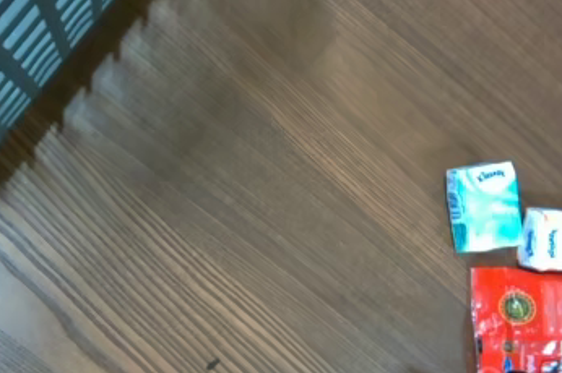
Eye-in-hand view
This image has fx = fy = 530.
| the teal pack seen at (479, 184)_width (centimeters) | 5.6 |
| the red bag seen at (559, 321) distance from lens (centimeters) | 44.6 |
